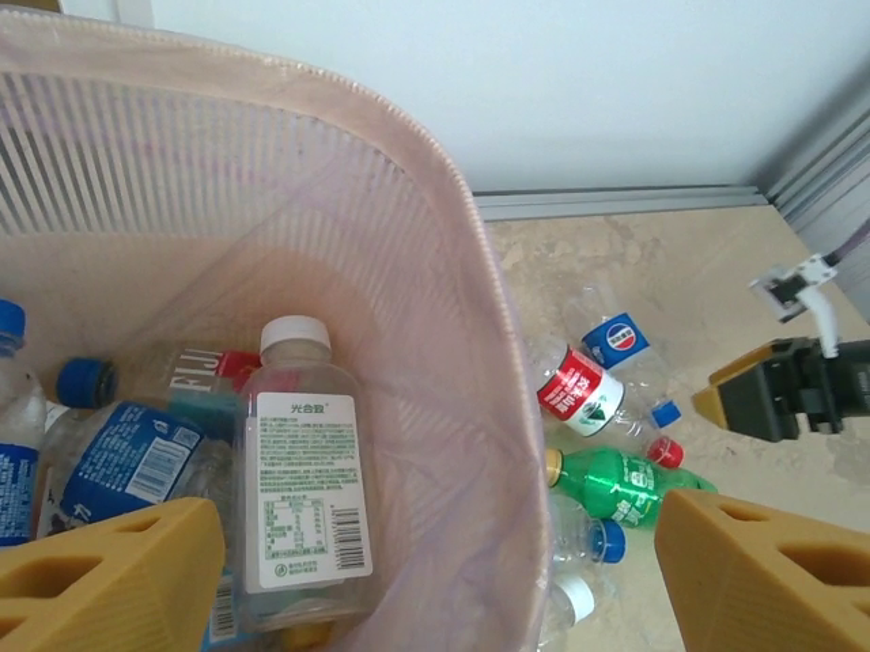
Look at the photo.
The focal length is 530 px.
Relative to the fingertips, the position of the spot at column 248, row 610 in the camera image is lower.
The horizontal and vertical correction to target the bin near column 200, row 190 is 10.8 cm left and 2.0 cm up.
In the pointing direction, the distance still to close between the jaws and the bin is 17.6 cm.
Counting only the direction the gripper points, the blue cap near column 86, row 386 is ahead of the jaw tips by 20.1 cm.
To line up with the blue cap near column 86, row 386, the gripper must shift left.
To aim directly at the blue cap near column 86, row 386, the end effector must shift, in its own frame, down.
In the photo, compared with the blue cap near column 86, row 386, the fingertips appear lower.
